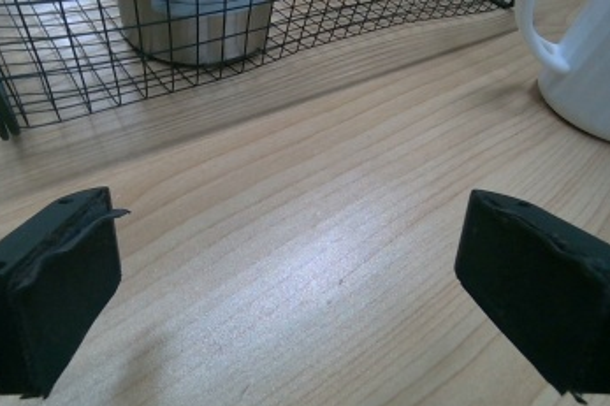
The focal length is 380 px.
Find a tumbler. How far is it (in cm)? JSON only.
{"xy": [194, 30], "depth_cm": 18.8}
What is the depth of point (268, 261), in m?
0.140
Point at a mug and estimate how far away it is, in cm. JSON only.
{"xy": [593, 79], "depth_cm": 19.2}
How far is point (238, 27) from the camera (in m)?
0.197
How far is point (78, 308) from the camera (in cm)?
7.5
